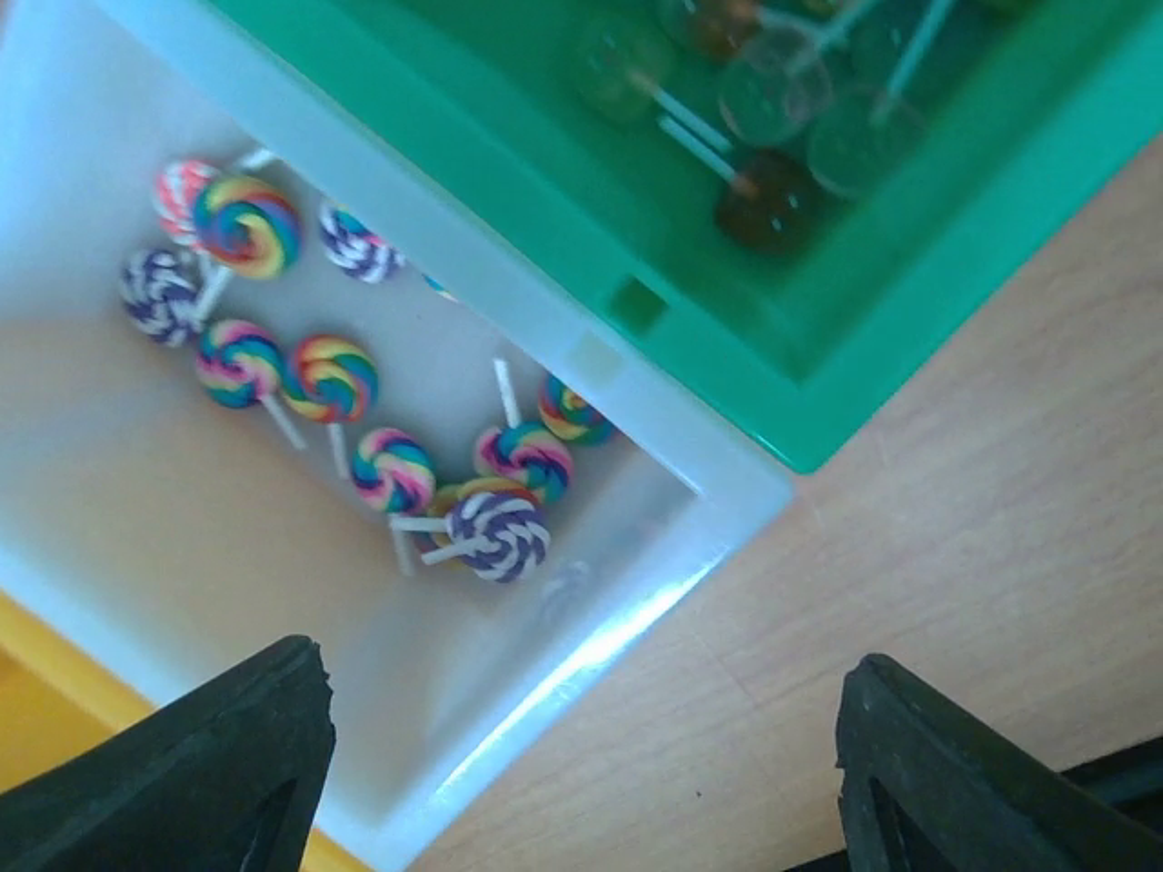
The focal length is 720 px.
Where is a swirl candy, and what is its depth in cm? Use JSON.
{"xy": [571, 418], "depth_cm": 18.3}
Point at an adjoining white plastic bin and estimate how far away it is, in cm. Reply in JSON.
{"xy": [171, 536], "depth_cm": 16.3}
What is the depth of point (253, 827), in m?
0.081
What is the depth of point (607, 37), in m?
0.158
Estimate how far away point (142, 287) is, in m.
0.193
